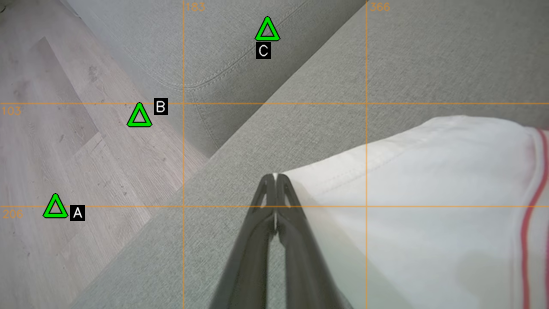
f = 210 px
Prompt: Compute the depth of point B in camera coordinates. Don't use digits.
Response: seventy-eight centimetres

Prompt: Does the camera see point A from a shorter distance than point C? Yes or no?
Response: no

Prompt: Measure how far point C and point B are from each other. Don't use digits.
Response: sixty-nine centimetres

